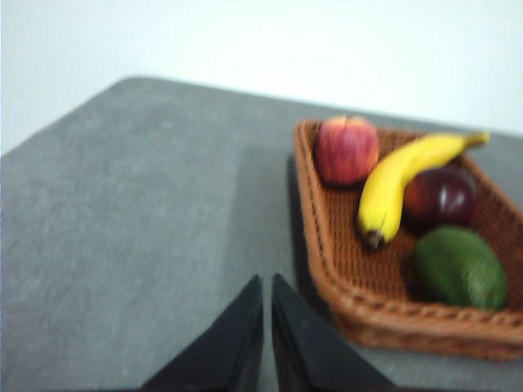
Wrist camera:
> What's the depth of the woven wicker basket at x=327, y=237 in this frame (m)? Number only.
0.258
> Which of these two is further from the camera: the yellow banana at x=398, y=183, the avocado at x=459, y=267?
yellow banana
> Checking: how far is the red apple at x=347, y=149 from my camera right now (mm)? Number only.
380
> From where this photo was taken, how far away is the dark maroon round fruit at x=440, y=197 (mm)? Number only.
332
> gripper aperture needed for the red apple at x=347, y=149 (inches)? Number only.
2.6
